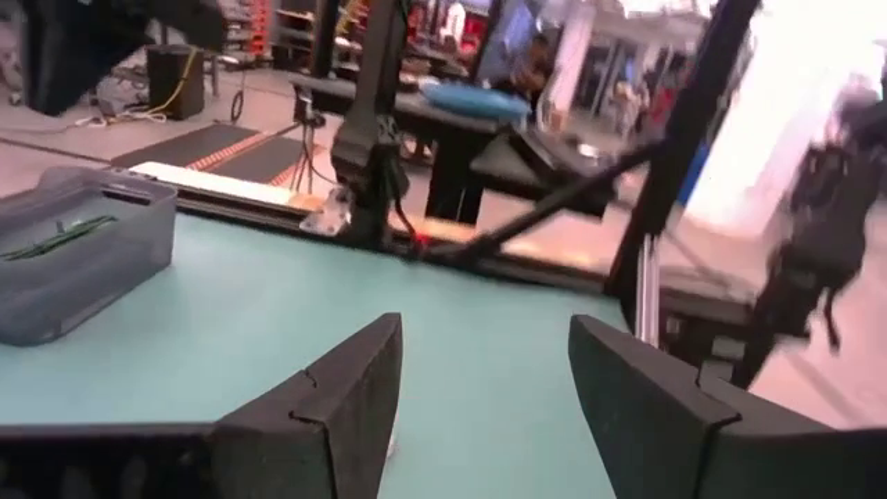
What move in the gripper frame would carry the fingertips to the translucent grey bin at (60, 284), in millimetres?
left 349, down 101, forward 257

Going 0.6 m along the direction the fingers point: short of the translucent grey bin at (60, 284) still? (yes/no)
no

